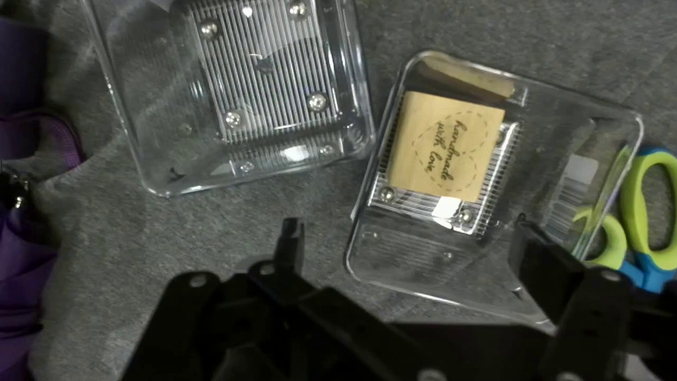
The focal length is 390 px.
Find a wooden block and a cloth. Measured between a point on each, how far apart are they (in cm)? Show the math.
Wooden block: at (447, 127), depth ≈ 21.0 cm
Cloth: at (593, 46), depth ≈ 22.8 cm
Gap in the image plane ≈ 10.4 cm
Depth gap = 22.8 − 21.0 = 1.8 cm
Total distance = √(gap in the image plane² + depth gap²) = √(10.4² + 1.8²) = 10.6 cm
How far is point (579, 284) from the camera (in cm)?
11.1
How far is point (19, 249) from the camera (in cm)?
22.1
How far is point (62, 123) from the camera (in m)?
0.233
